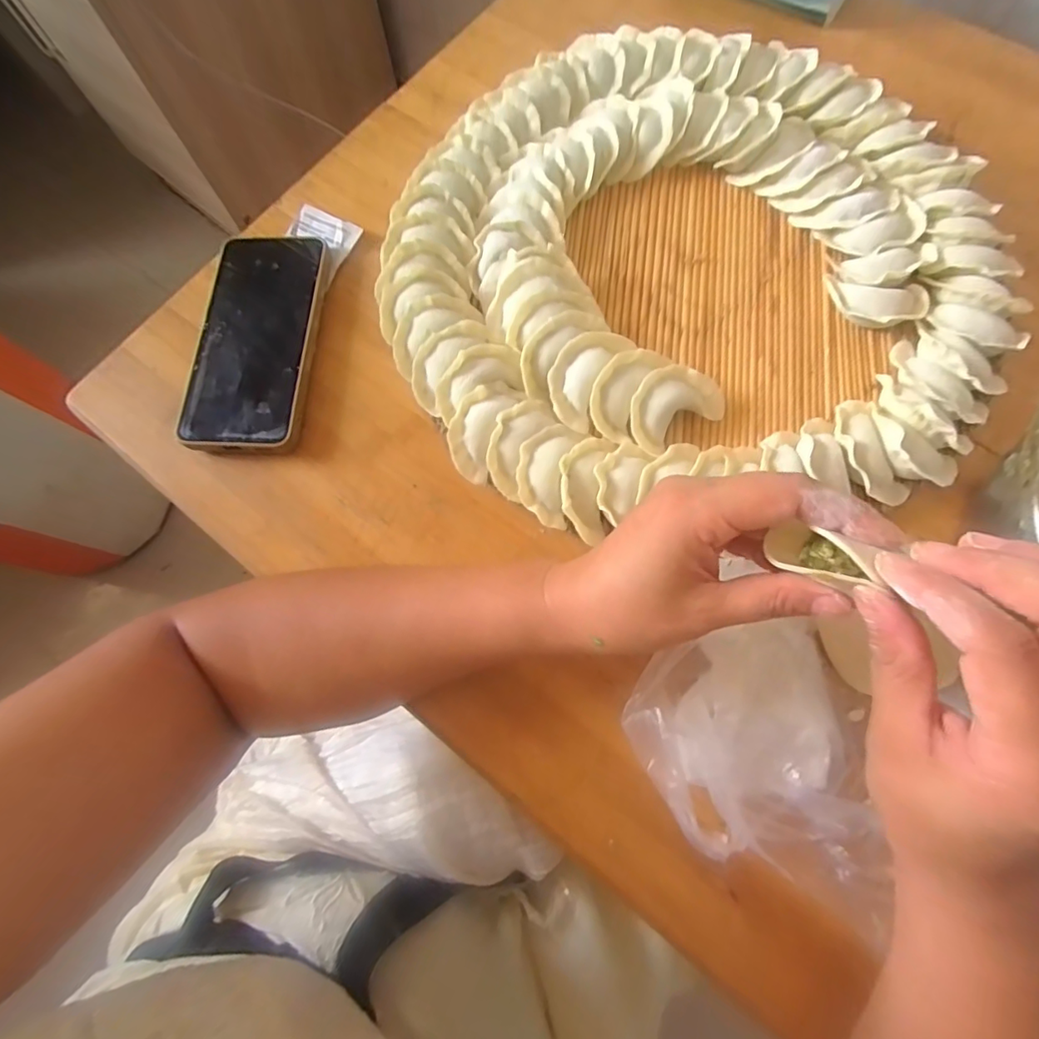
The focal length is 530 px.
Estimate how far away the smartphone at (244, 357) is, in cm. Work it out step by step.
Opposite edges: (284, 237), (231, 449)
Actual span across the line of sight: about 15.2 cm
Span in pixels = sqrt((284 - 231)^2 + (449 - 237)^2) = 219 px
Distance = focal length * actual span / span in pixels = 530 * 15.2 / 219 = 36.8 cm
